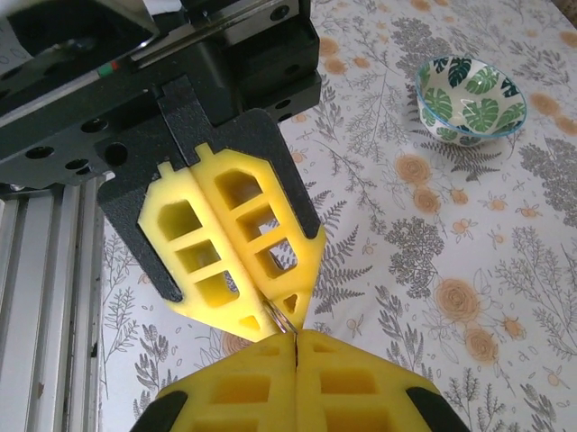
would 55 centimeters of forward travel leave the gripper short of the patterned bowl at (x=471, y=103) -> Nope
Which way, and how far, should the hand shift sideways to be centered on the patterned bowl at (x=471, y=103)? Roughly is fine. -> It comes to 22 centimeters right.
Which way in the onboard image, up or down, gets the tool pointing at the patterned bowl at (x=471, y=103)? -> Up, in its own frame.
